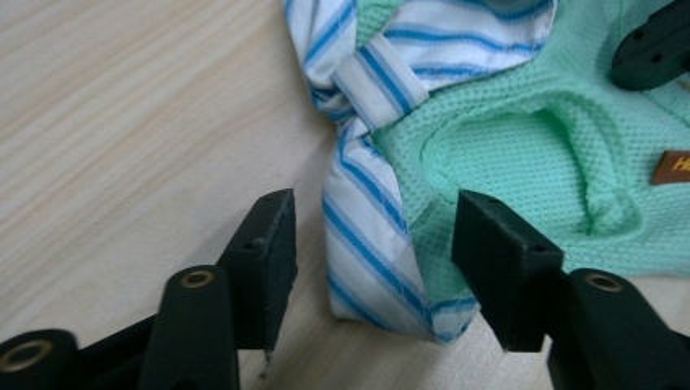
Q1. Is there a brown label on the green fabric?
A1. Yes, a brown label is partly visible on the green fabric at the right edge of the photo.

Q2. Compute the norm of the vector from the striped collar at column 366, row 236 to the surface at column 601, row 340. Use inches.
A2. Just about 2.1 inches.

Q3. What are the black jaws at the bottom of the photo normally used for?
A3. They are normally used for gripping and holding objects.

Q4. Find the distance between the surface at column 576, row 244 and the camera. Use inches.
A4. Depth: 4.1 inches.

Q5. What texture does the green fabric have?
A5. The green fabric has a bumpy, waffle-like texture.

